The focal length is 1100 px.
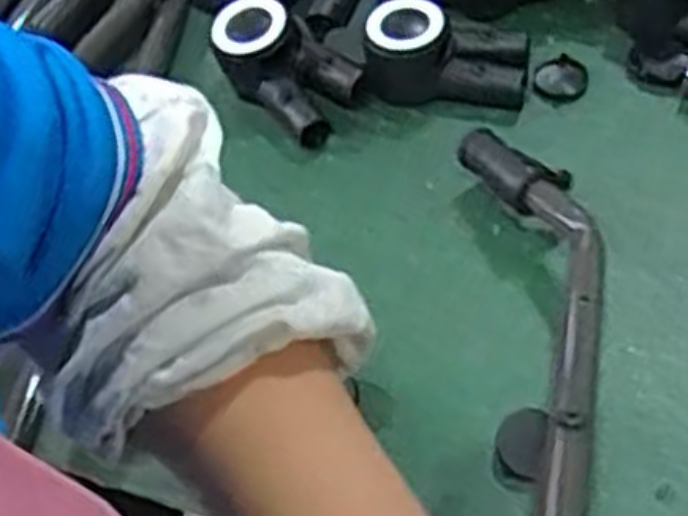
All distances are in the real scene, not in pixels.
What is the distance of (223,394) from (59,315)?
0.062m

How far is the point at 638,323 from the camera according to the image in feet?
1.897

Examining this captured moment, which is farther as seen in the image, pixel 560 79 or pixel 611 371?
pixel 560 79

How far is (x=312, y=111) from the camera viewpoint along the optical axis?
0.692 metres

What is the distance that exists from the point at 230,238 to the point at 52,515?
6.62 inches

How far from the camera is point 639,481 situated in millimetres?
521

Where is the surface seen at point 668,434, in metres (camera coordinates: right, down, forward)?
(0.160, 0.087, 0.535)

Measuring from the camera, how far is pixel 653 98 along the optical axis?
681 mm

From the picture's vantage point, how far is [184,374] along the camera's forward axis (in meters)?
0.354

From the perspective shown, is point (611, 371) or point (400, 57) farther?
point (400, 57)

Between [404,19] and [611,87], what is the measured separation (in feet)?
0.461

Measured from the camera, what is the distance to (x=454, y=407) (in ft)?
1.841

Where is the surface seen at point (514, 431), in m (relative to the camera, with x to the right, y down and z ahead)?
(0.084, 0.085, 0.537)

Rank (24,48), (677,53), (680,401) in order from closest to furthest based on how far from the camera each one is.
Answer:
(24,48)
(680,401)
(677,53)

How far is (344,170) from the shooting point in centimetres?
68.4

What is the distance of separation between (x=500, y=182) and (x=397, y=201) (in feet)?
0.257

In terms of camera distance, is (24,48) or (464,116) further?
(464,116)

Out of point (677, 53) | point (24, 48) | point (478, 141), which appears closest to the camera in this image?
point (24, 48)

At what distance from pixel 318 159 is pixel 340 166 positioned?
1.6 cm

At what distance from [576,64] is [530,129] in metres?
0.061

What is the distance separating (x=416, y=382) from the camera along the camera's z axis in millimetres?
578

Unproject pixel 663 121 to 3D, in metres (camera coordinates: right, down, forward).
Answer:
(0.200, -0.086, 0.671)

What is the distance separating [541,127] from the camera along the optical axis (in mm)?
682
